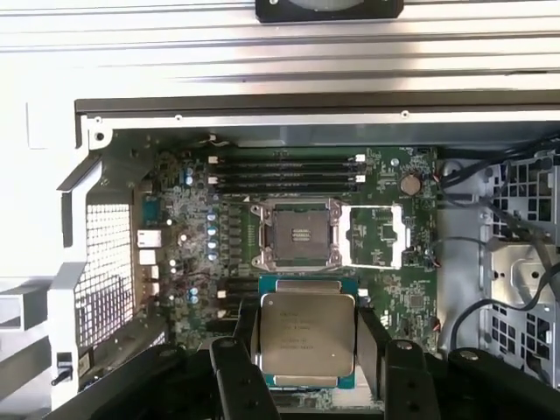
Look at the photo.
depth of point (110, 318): 28.4 cm.
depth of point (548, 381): 29.2 cm.
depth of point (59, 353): 21.8 cm.
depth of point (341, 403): 36.7 cm.
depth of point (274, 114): 21.1 cm.
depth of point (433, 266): 36.5 cm.
